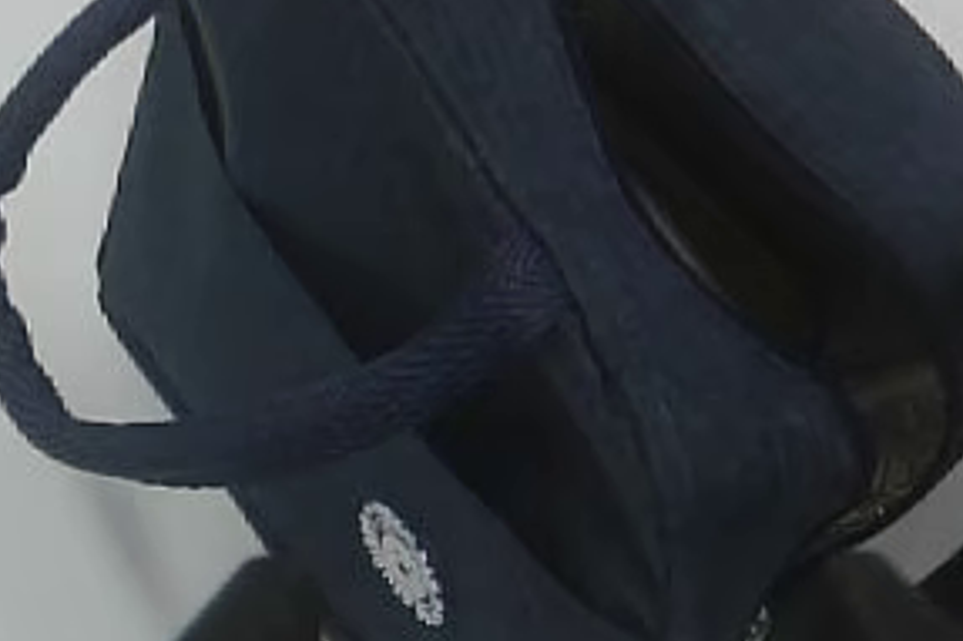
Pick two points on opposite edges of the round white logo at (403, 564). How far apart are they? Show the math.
Physical size ≈ 2.9 cm
Endpoints: (366, 508), (441, 620)
Apparent size = √((441 - 366)² + (620 - 508)²) = 135 px
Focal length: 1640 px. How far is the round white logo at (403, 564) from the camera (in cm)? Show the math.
Depth = focal length · physical size / apparent size = 1640 · 2.9 / 135 = 35.2 cm
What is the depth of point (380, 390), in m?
0.29
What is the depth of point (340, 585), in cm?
39.5
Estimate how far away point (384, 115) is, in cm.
31.2
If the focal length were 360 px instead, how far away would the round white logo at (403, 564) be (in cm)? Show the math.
Depth = focal length · physical size / apparent size = 360 · 2.9 / 135 = 7.7 cm
